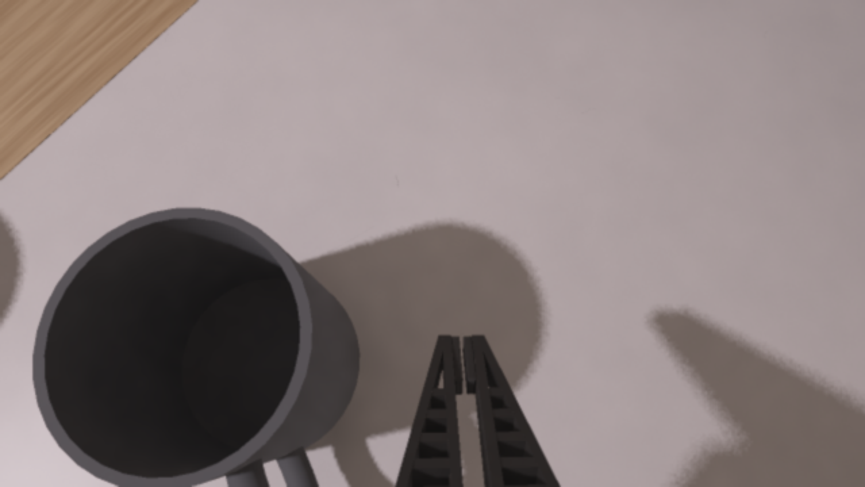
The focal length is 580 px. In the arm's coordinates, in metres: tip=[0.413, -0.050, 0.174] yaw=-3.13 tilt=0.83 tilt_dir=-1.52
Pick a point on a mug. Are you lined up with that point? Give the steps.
Mug: pixel (192, 355)
Going straight down, the gripper lands at: (455, 366)
Error right in the picture ≈ -0.102 m
Error up in the picture ≈ 0.006 m
Picture right, in the arm's axes = (cos(yaw), sin(yaw)) = (cos(-3.13), sin(-3.13)) = (-1.000, -0.012)
Picture up, in the arm's axes = (-sin(yaw), cos(yaw)) = (0.012, -1.000)
Move = error right × picture right + error up × picture up = -0.102 × (-1.000, -0.012) + 0.006 × (0.012, -1.000) = (0.102, -0.005) m
New position = tip + move = (0.413, -0.050) + (0.102, -0.005) = (0.515, -0.055) m
Distance to move = √(0.102² + (-0.005)²) = 0.102 m
Lined up (within 0.02 m)? 0.102 ≥ 0.02, so no
